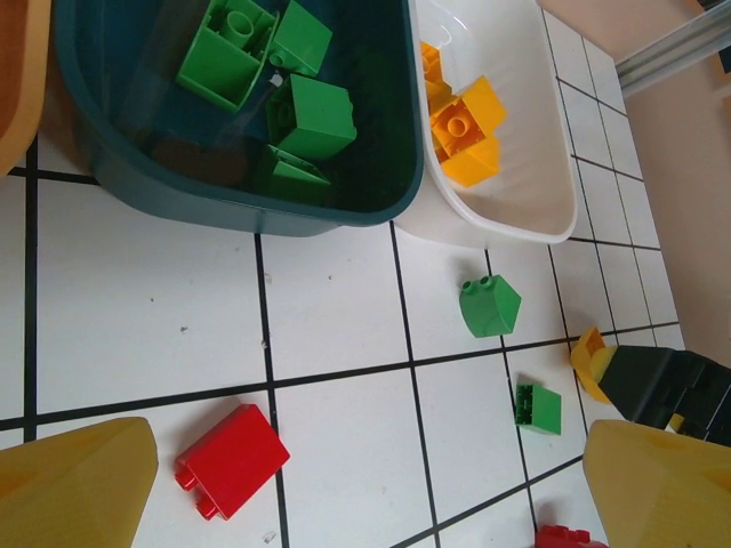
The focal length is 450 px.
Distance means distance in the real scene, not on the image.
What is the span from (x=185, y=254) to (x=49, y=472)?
0.161 metres

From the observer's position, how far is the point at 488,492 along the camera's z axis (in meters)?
0.308

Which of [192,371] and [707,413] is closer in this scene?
[192,371]

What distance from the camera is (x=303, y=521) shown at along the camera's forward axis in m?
0.225

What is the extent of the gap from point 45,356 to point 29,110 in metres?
0.095

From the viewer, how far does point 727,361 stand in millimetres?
601

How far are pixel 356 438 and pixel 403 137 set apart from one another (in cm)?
17.0

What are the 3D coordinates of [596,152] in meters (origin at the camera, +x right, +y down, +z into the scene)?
(0.287, -0.153, 0.552)

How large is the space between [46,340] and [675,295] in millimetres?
742

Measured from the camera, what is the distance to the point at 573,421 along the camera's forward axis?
1.286ft

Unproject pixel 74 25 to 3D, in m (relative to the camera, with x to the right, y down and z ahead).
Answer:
(-0.095, -0.083, 0.147)

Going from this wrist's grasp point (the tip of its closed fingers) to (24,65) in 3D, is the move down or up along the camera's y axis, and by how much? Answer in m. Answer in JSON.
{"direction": "up", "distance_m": 0.098}

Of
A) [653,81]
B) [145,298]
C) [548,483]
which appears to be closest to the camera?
[145,298]

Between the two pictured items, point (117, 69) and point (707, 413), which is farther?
point (707, 413)

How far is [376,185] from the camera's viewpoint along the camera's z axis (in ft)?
0.829

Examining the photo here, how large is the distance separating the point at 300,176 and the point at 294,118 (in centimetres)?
3.4

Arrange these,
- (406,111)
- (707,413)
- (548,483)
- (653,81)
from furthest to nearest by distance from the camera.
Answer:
1. (653,81)
2. (548,483)
3. (707,413)
4. (406,111)

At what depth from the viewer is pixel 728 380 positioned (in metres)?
0.293

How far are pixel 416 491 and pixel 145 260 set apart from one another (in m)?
0.201

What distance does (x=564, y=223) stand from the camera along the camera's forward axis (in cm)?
32.9

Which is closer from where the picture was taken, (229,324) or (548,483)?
(229,324)

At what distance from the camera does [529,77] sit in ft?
1.234

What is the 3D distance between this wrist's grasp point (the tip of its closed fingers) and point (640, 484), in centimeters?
4.9

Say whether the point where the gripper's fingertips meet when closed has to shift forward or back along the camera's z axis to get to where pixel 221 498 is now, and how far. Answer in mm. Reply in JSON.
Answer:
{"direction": "forward", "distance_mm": 96}

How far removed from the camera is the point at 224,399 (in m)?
0.215

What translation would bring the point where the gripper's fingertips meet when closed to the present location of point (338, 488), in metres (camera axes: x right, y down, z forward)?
(-0.015, 0.079, 0.147)

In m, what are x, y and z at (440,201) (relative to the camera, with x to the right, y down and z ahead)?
(0.044, -0.043, 0.258)
